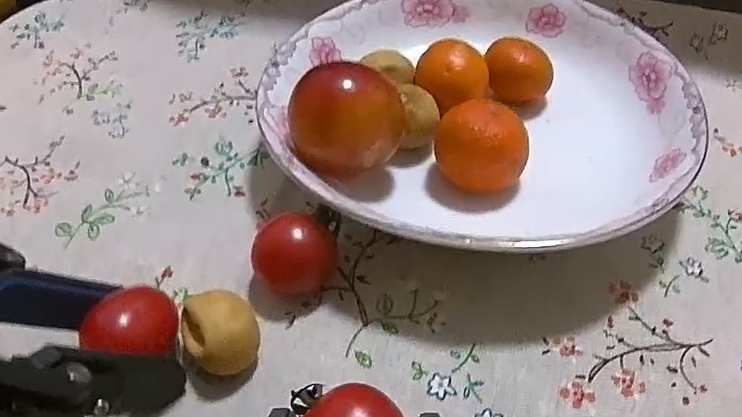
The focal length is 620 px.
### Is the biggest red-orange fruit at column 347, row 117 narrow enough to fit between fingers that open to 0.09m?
Yes

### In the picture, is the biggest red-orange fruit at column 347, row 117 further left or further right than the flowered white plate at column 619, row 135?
Left

